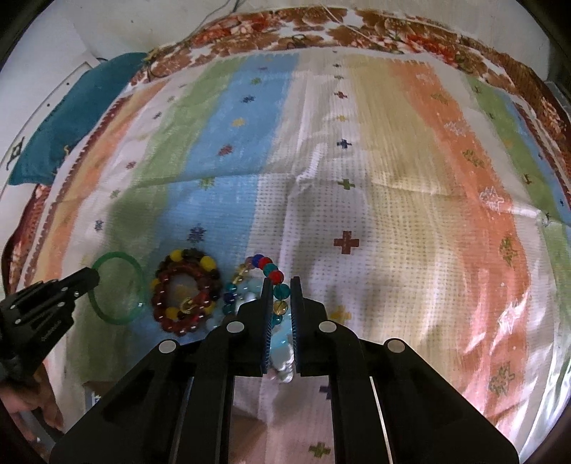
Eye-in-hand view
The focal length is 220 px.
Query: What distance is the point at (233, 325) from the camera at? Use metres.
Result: I'd say 0.073 m.
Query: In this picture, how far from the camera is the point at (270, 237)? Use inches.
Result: 7.5 in or so.
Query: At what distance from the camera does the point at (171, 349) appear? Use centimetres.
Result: Close to 5.8 cm.
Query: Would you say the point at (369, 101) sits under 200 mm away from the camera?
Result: No
